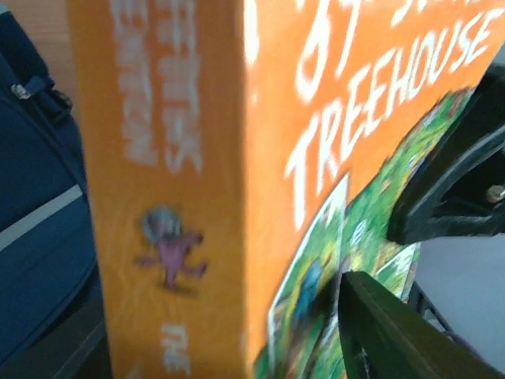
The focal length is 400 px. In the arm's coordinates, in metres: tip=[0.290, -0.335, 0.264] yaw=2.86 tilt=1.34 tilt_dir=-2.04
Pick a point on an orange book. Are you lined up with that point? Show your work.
Orange book: at (276, 60)
Spot straight below the gripper: (248, 295)
Gap right in the image ≈ -0.039 m, ignoring height (the point only appears right of the landing spot because of the viewpoint)
Gap up in the image ≈ -0.005 m, ignoring height (the point only appears above the landing spot because of the viewpoint)
Image right, in the arm's axes = (cos(yaw), sin(yaw)) = (cos(2.86), sin(2.86)) = (-0.961, 0.278)
Image up, in the arm's axes = (-sin(yaw), cos(yaw)) = (-0.278, -0.961)
Move = gap right · image right + gap up · image up = -0.039 · (-0.961, 0.278) + (-0.005) · (-0.278, -0.961) = (0.039, -0.006) m
New position = tip + move = (0.290, -0.335) + (0.039, -0.006) = (0.329, -0.341) m
Distance to move = √(0.039² + (-0.006)²) = 0.039 m
Lined up (within 0.02 m)? 0.039 ≥ 0.02, so no
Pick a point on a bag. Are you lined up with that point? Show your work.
Bag: at (11, 257)
Spot straight below the gripper: (248, 295)
Gap right in the image ≈ -0.036 m
Gap up in the image ≈ 0.086 m
Image right, in the arm's axes = (cos(yaw), sin(yaw)) = (cos(2.86), sin(2.86)) = (-0.961, 0.278)
Image up, in the arm's axes = (-sin(yaw), cos(yaw)) = (-0.278, -0.961)
Move = gap right · image right + gap up · image up = -0.036 · (-0.961, 0.278) + 0.086 · (-0.278, -0.961) = (0.011, -0.093) m
New position = tip + move = (0.290, -0.335) + (0.011, -0.093) = (0.301, -0.428) m
Distance to move = √(0.011² + (-0.093)²) = 0.094 m
Lined up (within 0.02 m)? 0.094 ≥ 0.02, so no
